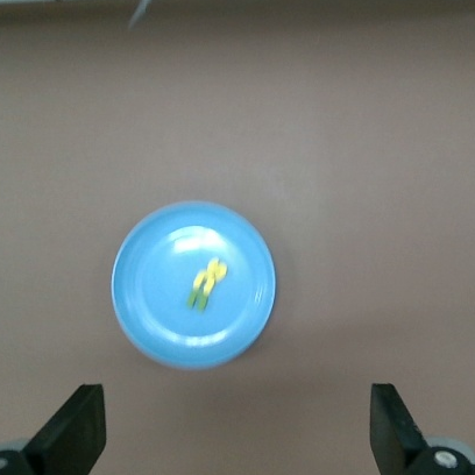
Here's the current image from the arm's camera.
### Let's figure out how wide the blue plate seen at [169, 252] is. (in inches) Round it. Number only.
8

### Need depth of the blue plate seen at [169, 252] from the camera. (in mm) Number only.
566

